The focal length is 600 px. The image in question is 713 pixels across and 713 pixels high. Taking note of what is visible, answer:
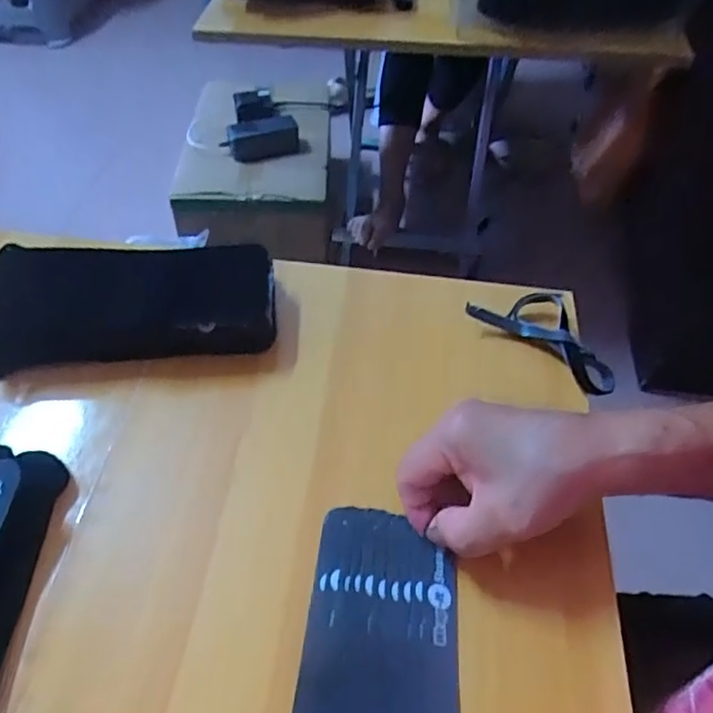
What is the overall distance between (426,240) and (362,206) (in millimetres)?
374

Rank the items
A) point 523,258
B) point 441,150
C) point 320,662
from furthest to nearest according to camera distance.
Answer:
1. point 441,150
2. point 523,258
3. point 320,662

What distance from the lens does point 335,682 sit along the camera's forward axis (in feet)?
0.96

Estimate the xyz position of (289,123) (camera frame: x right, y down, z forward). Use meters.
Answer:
(-0.132, -0.445, 1.149)

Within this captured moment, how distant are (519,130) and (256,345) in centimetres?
115.4

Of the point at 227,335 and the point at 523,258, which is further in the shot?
the point at 523,258

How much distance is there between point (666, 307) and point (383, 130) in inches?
23.09

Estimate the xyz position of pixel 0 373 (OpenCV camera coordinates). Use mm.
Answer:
(-243, 11, 393)

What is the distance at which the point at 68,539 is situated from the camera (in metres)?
0.33

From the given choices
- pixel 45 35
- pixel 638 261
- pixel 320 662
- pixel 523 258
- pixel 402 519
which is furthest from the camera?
pixel 45 35

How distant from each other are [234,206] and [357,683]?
2.933 feet

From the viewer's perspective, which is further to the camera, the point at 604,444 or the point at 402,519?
the point at 402,519

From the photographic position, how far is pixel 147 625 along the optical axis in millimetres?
318

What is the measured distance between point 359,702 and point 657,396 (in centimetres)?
90.6

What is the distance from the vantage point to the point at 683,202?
1069 mm

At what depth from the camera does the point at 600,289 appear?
1.07 m

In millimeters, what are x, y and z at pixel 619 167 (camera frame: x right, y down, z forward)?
(481, -351, 1167)

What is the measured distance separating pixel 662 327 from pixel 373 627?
35.34 inches

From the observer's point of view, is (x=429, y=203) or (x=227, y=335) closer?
(x=227, y=335)

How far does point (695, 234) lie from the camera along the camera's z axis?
1032 millimetres

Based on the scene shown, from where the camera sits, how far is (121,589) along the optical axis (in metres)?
0.32

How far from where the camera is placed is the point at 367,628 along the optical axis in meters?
0.31

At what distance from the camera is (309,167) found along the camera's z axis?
3.704 ft
